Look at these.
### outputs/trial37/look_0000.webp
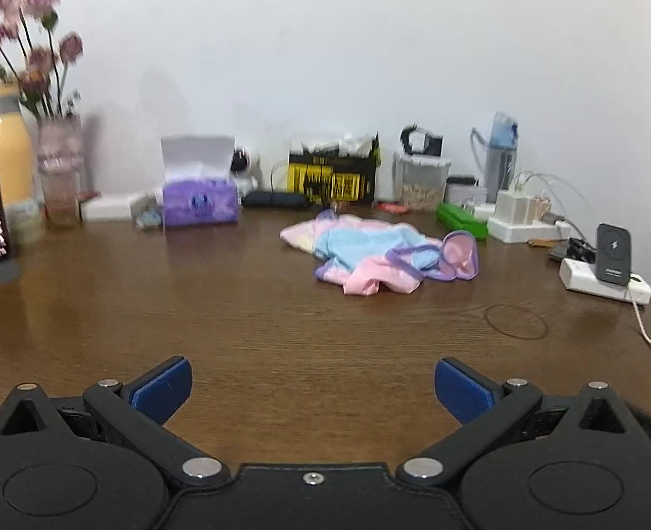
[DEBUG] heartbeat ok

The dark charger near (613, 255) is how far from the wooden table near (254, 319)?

~0.487 m.

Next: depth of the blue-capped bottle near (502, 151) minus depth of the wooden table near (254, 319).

~0.411 m.

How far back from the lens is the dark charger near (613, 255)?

~0.419 m.

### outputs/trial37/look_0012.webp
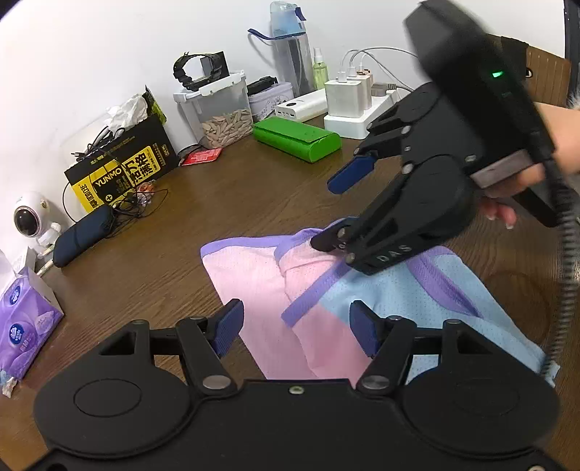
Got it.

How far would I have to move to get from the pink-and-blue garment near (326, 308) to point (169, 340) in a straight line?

~0.119 m.

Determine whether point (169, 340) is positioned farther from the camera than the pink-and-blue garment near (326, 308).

No.

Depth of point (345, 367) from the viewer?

~0.162 m.

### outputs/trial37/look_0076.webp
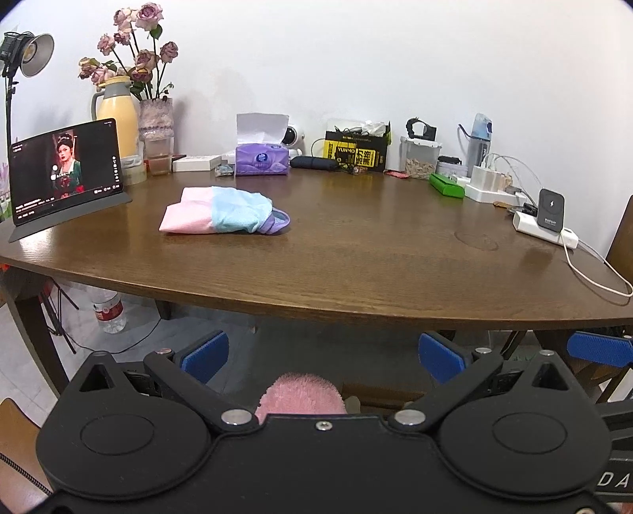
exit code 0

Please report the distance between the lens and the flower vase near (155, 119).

~0.774 m.

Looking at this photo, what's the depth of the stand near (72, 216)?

~0.412 m.

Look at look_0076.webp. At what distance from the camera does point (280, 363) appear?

~1.087 m.

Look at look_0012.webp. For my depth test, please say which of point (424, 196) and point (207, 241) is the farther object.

Point (207, 241).

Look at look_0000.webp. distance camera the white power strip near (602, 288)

~0.421 m.

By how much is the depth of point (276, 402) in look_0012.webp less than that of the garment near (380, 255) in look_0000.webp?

0.432 m.

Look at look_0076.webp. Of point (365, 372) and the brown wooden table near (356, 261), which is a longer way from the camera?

Point (365, 372).

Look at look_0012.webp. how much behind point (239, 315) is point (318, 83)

~0.408 m.

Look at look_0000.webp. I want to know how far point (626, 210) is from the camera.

~0.881 m.

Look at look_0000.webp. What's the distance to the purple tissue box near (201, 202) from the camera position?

~0.648 m.

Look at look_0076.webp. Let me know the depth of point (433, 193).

~0.687 m.

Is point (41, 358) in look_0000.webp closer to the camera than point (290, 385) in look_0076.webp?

Yes.

